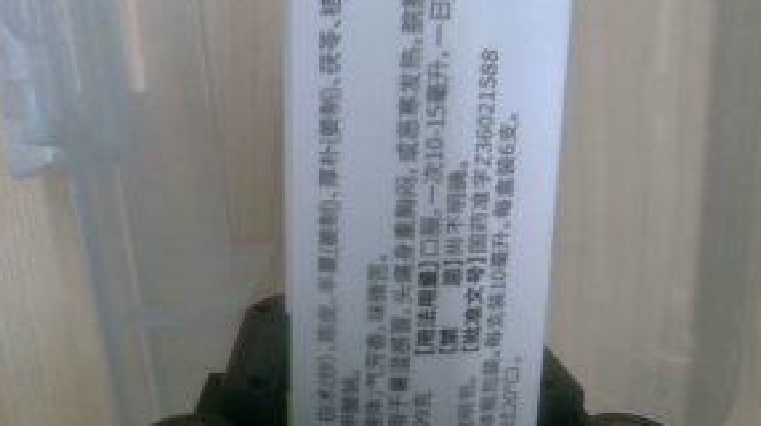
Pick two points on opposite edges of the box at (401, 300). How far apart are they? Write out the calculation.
Actual size ≈ 3.1 cm
Opposite edges: (286, 300), (546, 300)
Apparent size = 546 - 286 = 260 px
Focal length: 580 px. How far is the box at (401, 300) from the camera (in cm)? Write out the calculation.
Distance from the camera = focal length * actual size / apparent size = 580 * 3.1 / 260 = 6.9 cm
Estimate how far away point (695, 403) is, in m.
0.22
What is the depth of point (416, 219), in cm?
6.4
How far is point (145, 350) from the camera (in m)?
0.21
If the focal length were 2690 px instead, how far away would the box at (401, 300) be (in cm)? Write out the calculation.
Distance from the camera = focal length * actual size / apparent size = 2690 * 3.1 / 260 = 32.1 cm
